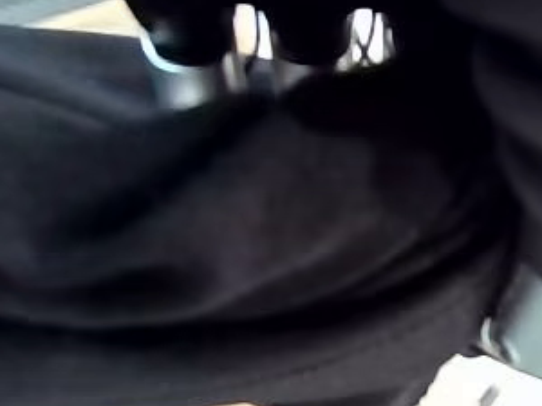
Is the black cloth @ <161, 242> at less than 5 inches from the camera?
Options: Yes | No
Yes
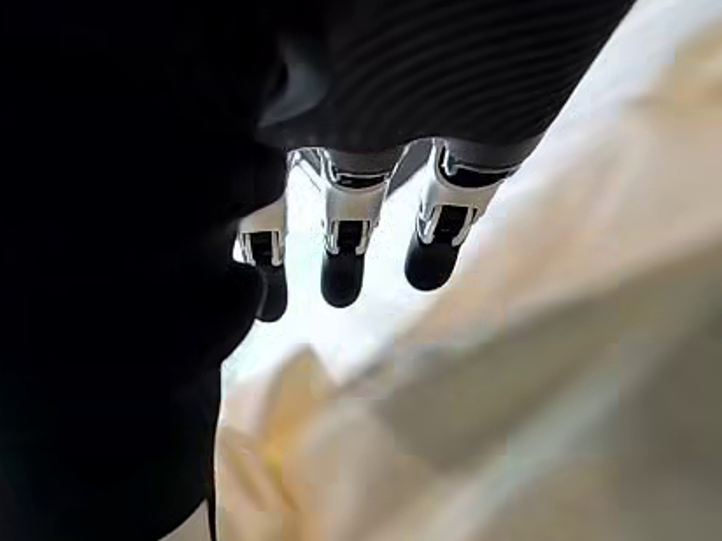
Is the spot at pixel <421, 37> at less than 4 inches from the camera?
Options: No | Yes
Yes
